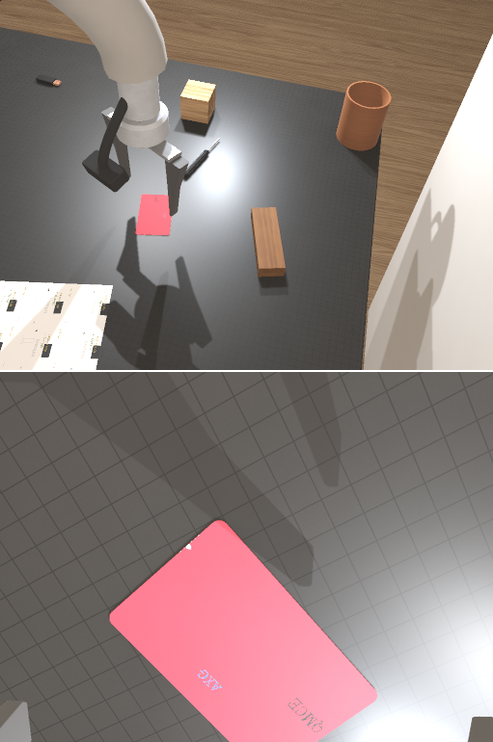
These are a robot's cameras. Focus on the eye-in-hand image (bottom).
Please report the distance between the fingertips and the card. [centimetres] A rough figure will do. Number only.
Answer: 5
